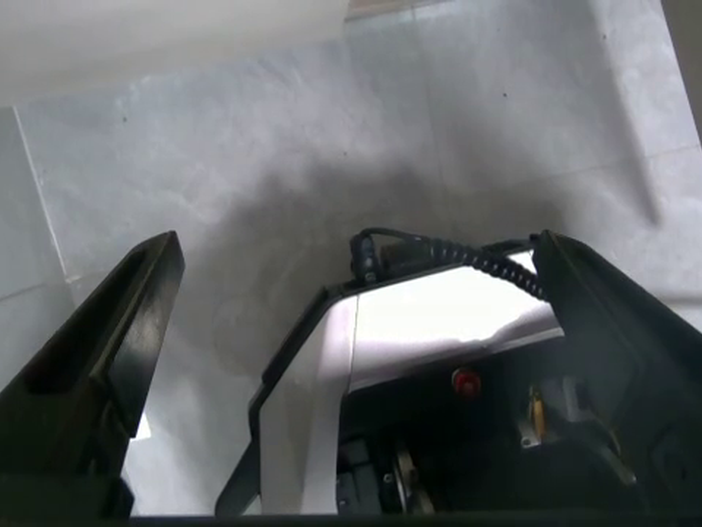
From where the picture was taken, the surface at (528, 378) is about 50.6 cm away.
The surface at (471, 265) and the surface at (392, 41) are 36.2 cm apart.
Between the surface at (392, 41) and the surface at (16, 261), the one that lies farther from the camera is the surface at (392, 41).
Going straight from the surface at (16, 261) to the surface at (354, 245) covers 42.4 cm.
The distance of the surface at (363, 409) from the surface at (483, 381) is about 12.8 cm.
